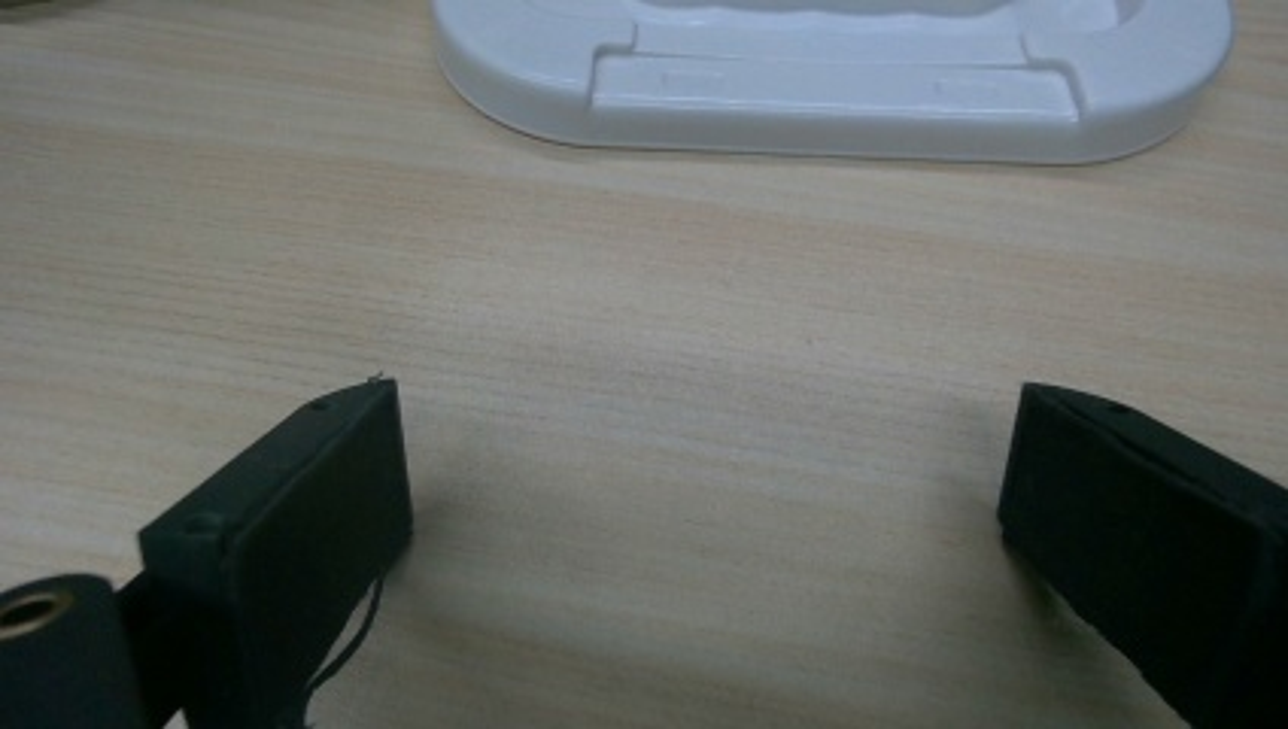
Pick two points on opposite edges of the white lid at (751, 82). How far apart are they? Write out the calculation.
Actual size ~ 14.9 cm
Edges: (451, 82), (1207, 82)
Apparent size = 1207 - 451 = 756 px
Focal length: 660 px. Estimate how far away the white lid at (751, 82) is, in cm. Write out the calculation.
Distance from the camera = focal length * actual size / apparent size = 660 * 14.9 / 756 = 13.0 cm
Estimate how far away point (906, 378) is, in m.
0.110
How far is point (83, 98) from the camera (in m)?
0.142
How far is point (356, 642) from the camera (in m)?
0.090
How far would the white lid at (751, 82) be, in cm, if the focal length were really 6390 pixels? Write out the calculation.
Distance from the camera = focal length * actual size / apparent size = 6390 * 14.9 / 756 = 125.9 cm
